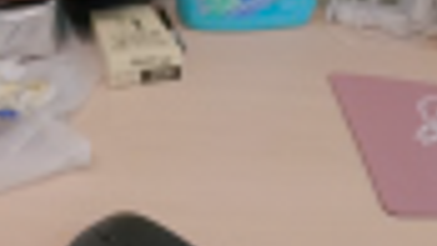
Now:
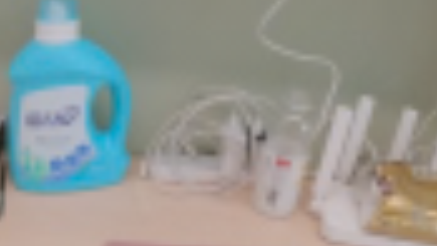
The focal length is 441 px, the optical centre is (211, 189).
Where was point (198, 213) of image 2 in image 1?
[402, 54]
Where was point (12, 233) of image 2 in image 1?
[207, 67]
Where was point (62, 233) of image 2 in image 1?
[271, 66]
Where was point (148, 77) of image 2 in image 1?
out of view
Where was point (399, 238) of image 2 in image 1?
out of view
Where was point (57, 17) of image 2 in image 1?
out of view
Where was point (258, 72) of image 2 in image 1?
out of view
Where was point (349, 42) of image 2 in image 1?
out of view
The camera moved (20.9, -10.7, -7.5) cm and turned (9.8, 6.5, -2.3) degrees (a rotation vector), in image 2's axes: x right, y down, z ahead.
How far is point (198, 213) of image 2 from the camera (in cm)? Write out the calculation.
Same point in image 1: (402, 54)
Lens distortion: too large to triangulate
Estimated depth: about 63.4 cm
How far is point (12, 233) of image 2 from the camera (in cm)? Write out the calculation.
Same point in image 1: (207, 67)
Lens distortion: too large to triangulate
Estimated depth: about 53.3 cm
